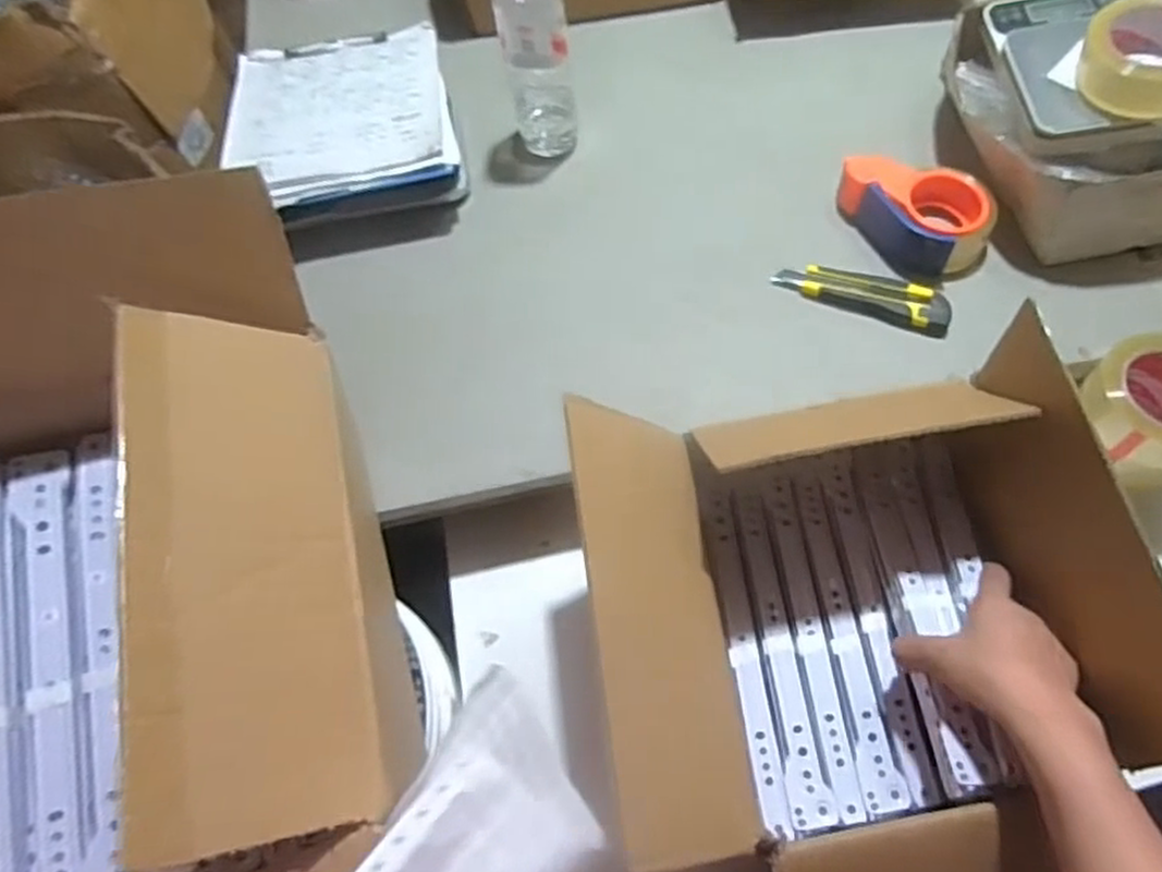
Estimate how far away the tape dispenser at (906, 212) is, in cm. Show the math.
Edge pixels: (837, 209), (996, 209)
Actual size across the line of sight ≈ 15.6 cm
Size in the image = 996 − 837 = 159 px
Focal length ≈ 780 px
Distance = focal length × actual size ÷ size in the image = 780 × 15.6 ÷ 159 = 76.5 cm
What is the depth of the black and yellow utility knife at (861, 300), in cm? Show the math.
Edge pixels: (778, 272), (950, 322)
Actual size across the line of sight ≈ 17.2 cm
Size in the image = √((950 − 778)² + (322 − 272)²) = 179 px
Distance = focal length × actual size ÷ size in the image = 780 × 17.2 ÷ 179 = 74.9 cm
